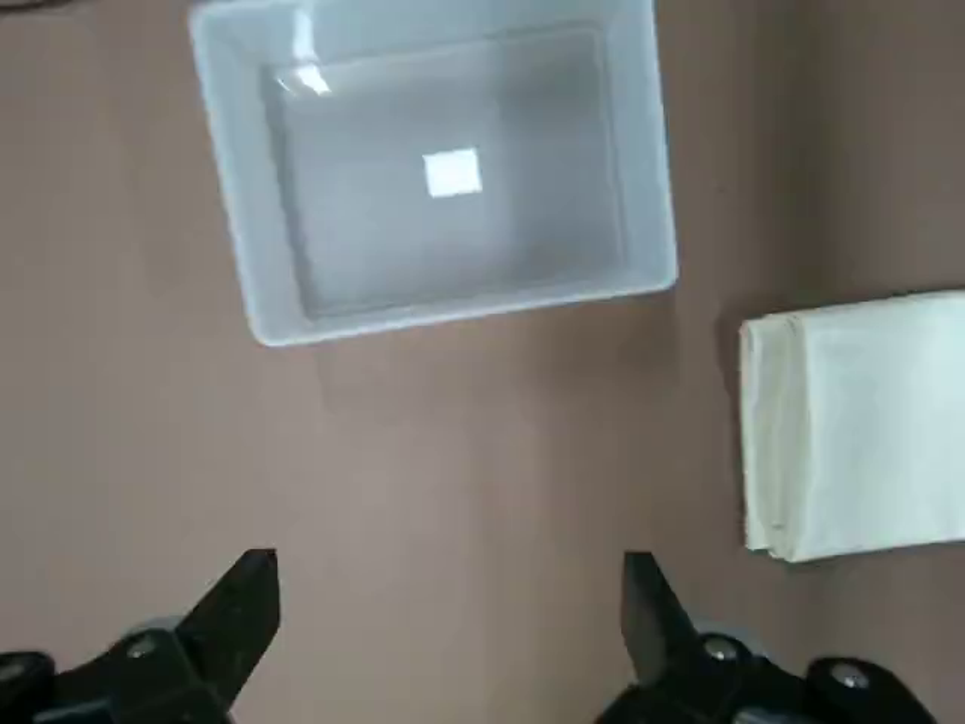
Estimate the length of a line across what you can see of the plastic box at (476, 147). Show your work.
True span ≈ 32.4 cm
Edges: (221, 176), (663, 127)
Apparent span = √((663 - 221)² + (176 - 127)²) = 445 px
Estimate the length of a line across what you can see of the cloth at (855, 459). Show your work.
True span ≈ 23.7 cm
Edges: (852, 305), (857, 551)
Apparent span = √((857 - 852)² + (551 - 305)²) = 246 px
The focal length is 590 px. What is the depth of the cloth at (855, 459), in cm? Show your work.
Distance = focal length × true span / apparent span = 590 × 23.7 / 246 = 56.8 cm
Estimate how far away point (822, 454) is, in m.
0.547
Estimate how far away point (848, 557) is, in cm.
58.0
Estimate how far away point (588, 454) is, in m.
0.560
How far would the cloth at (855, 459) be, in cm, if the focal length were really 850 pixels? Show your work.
Distance = focal length × true span / apparent span = 850 × 23.7 / 246 = 81.9 cm
